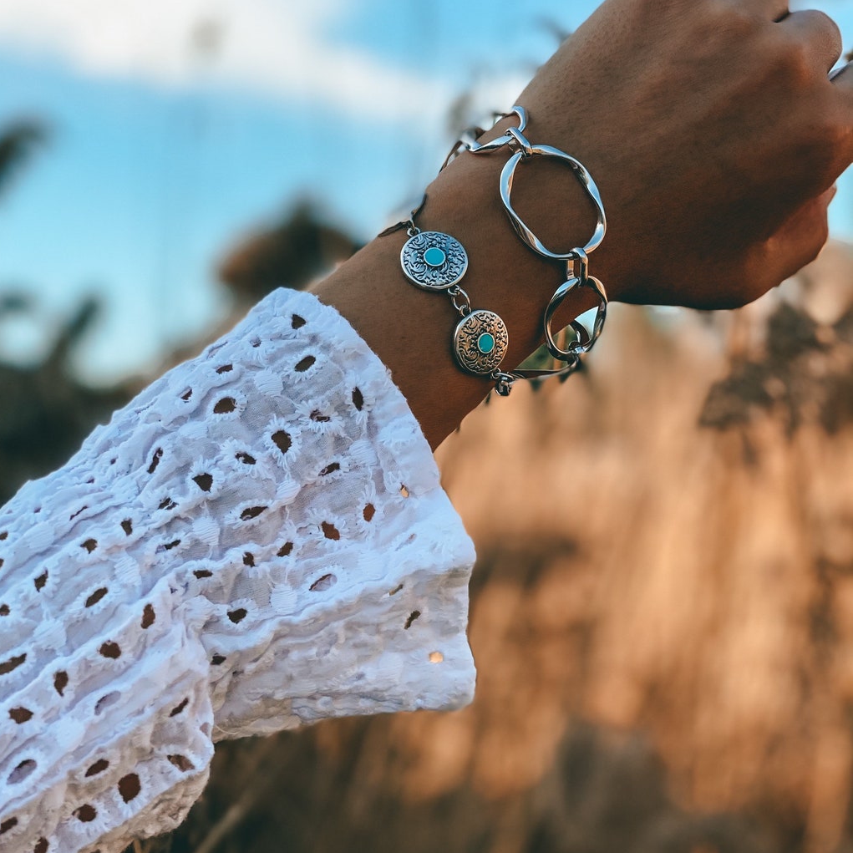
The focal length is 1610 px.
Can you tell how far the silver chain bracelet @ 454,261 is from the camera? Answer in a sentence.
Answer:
I'd estimate 38.6 centimeters.
